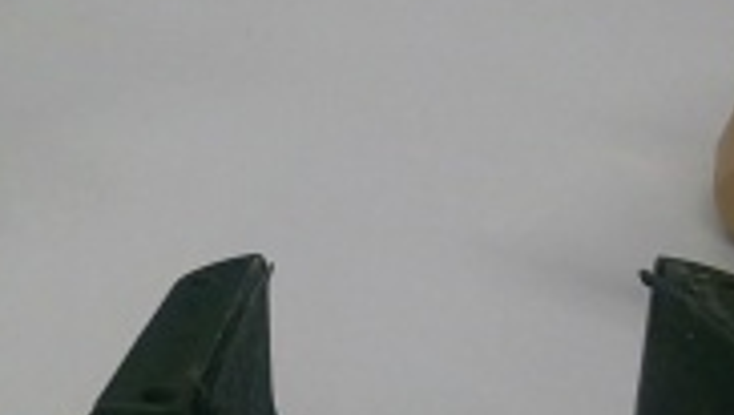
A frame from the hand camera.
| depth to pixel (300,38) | 17.2 in |
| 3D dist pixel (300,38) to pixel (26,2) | 8.1 in |
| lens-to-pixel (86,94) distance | 17.1 in |
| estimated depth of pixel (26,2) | 21.4 in |
